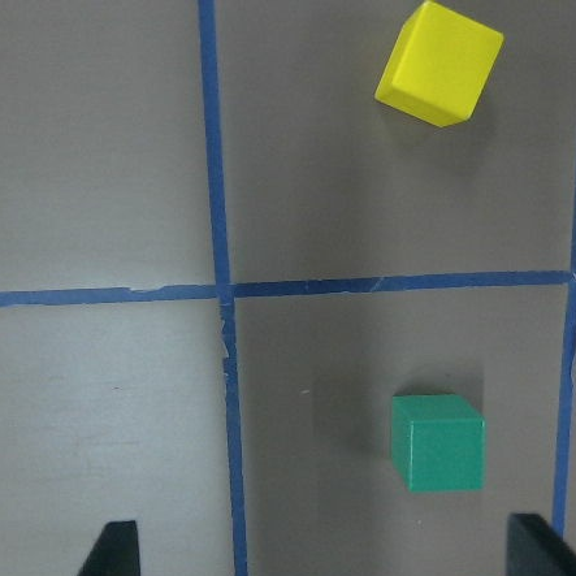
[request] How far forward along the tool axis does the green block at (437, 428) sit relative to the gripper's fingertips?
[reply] The green block at (437, 428): 21.7 centimeters.
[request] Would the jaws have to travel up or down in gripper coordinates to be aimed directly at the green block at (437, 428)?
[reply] Move down.
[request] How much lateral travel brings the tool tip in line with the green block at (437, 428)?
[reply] Just about 9.3 centimeters to the right.
